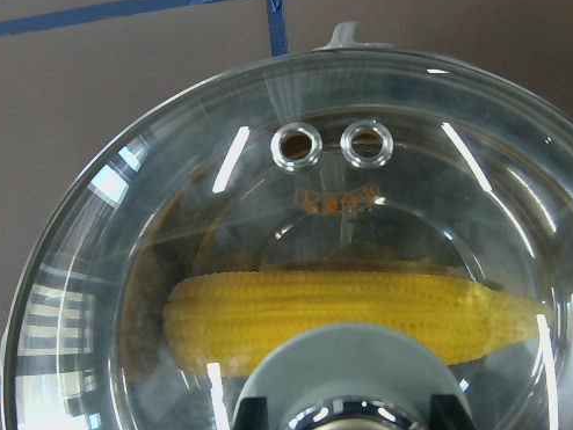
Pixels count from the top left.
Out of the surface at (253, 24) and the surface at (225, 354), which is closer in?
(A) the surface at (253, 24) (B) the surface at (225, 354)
B
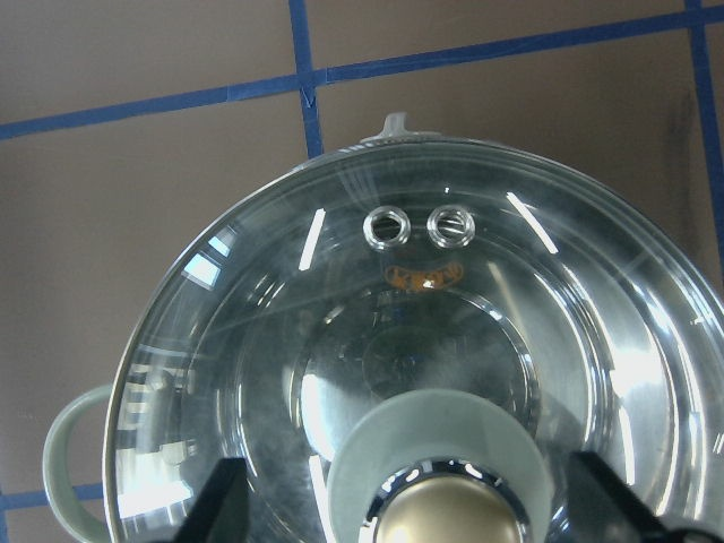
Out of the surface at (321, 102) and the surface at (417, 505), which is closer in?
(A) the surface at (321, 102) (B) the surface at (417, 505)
B
